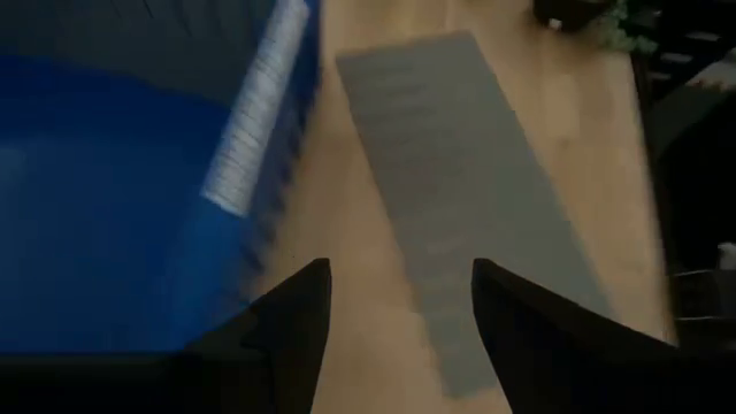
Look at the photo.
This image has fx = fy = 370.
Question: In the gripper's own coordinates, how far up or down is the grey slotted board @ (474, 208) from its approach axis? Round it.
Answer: down: 8 cm

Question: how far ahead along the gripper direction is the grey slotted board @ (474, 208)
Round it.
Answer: around 29 cm

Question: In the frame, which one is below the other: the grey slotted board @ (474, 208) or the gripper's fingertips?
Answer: the gripper's fingertips

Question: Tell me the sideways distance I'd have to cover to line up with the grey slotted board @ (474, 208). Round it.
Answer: right: 10 cm

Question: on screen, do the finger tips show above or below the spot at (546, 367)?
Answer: above

